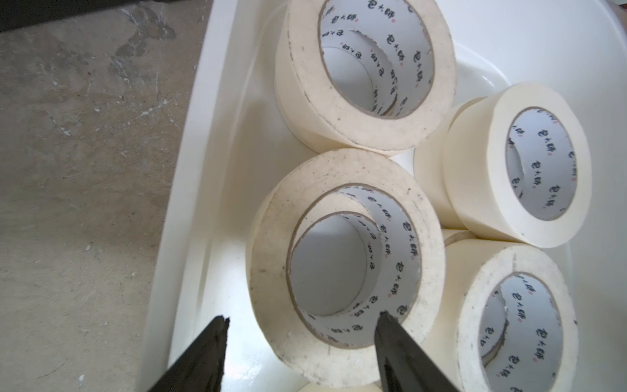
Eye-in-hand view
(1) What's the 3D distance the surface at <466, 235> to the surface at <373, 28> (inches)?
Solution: They're about 6.7 in apart.
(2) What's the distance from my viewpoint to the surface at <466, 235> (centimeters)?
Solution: Depth: 20.0 cm.
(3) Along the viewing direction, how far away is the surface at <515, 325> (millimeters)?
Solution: That's 197 mm.
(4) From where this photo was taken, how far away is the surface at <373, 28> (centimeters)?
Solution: Around 17.5 cm.
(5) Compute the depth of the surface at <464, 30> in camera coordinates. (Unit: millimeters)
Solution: The camera is 232 mm from the surface at <464, 30>.
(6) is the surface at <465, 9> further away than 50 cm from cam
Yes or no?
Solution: no
